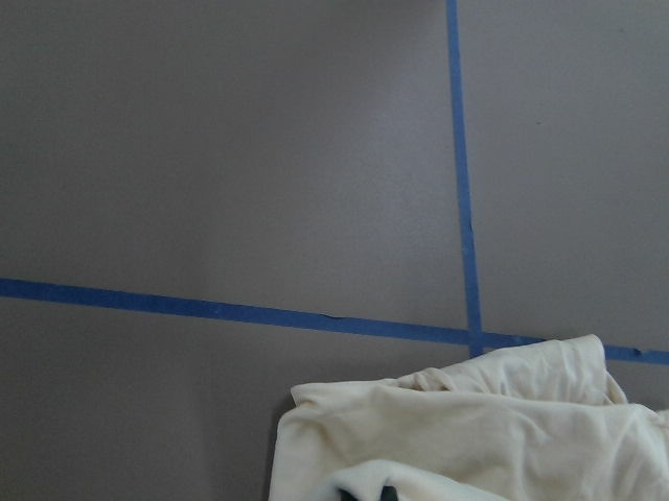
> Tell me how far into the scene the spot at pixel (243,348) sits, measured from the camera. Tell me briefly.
Roughly 0.282 meters.
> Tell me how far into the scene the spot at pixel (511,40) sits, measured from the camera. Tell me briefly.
Roughly 0.429 meters.
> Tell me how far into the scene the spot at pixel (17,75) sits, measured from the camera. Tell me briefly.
Roughly 0.306 meters.
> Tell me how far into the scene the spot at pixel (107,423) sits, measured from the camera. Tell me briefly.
Roughly 0.252 meters.
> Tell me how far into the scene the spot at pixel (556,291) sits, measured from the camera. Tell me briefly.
Roughly 0.350 meters.
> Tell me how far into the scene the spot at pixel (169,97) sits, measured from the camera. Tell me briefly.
Roughly 0.327 meters.
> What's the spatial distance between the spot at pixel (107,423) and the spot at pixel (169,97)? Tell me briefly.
Approximately 0.207 meters.
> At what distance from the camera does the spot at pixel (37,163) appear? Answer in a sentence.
Its depth is about 0.290 meters.
